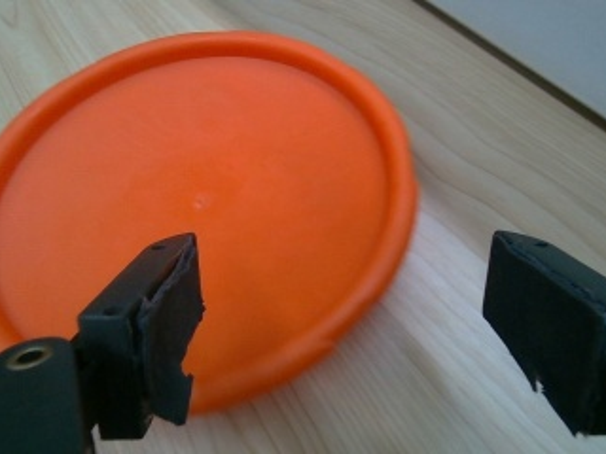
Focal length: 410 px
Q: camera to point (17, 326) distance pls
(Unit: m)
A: about 0.112 meters
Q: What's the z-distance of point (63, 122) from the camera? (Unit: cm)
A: about 16.5 centimeters
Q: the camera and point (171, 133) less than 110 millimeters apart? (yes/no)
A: no
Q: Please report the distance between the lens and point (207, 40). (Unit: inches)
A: about 6.9 inches
